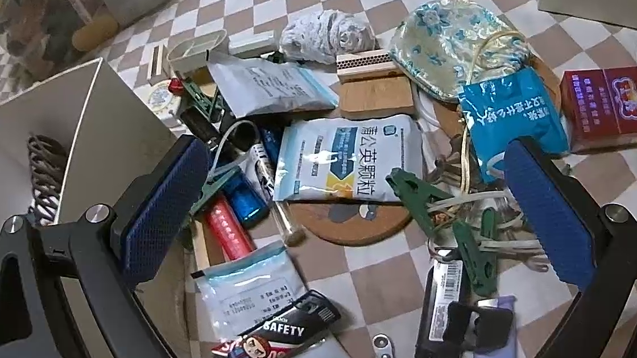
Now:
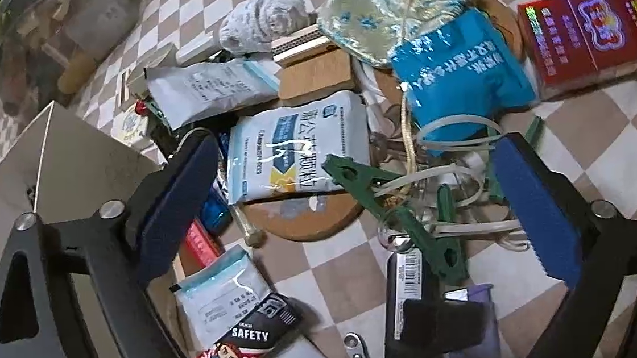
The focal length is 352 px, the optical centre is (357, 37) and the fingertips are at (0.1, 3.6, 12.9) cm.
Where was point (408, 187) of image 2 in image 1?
[457, 207]
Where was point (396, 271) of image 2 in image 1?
[437, 279]
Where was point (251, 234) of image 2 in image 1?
[293, 232]
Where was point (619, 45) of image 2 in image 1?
out of view
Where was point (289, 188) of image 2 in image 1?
[346, 193]
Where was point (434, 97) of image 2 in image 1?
[493, 134]
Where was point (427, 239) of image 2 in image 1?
[475, 251]
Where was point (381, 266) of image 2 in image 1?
[421, 275]
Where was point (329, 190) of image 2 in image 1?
[383, 200]
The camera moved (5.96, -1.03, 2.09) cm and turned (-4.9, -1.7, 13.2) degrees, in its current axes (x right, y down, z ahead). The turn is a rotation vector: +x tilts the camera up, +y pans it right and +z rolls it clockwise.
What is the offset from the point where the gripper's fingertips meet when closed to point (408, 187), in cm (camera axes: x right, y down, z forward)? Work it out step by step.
Match in image 1: (457, 207)
Lens distortion: too large to triangulate
Estimated depth: about 17.1 cm
Right of the camera: about 2.6 cm
Down from the camera: about 7.8 cm
From the fingertips = (right, down, depth) - fingertips = (2.6, 7.8, 17.1) - (0.1, 3.6, 12.9) = (2.5, 4.2, 4.2) cm
Would closing now pinch that exact spot? no
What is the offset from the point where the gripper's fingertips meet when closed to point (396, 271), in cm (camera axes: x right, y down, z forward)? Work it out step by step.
Match in image 1: (437, 279)
Lens distortion: too large to triangulate
Estimated depth: about 15.0 cm
Right of the camera: about 2.0 cm
Down from the camera: about 11.9 cm
From the fingertips = (right, down, depth) - fingertips = (2.0, 11.9, 15.0) - (0.1, 3.6, 12.9) = (1.9, 8.3, 2.1) cm
Would closing now pinch that exact spot? no
